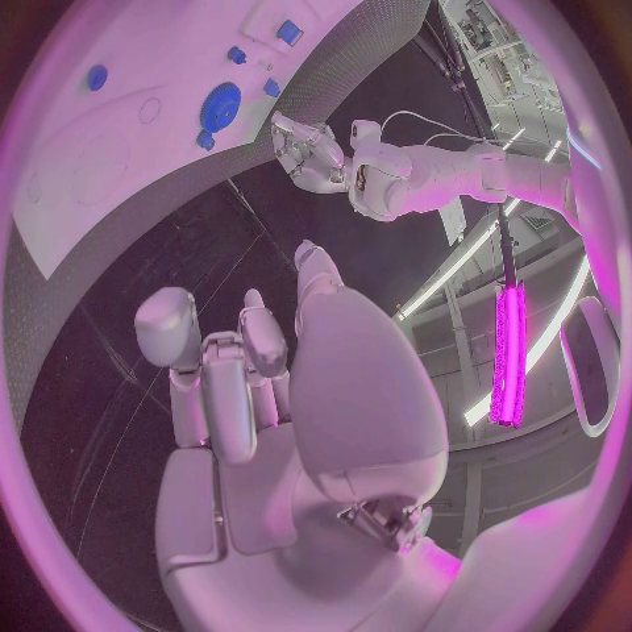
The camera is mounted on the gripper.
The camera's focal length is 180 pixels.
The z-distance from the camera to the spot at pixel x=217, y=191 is 76 cm.
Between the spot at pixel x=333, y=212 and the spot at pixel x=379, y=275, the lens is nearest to the spot at pixel x=333, y=212.
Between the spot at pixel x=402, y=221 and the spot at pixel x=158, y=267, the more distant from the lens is the spot at pixel x=402, y=221.
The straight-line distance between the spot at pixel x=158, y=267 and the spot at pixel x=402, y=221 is 133 cm.
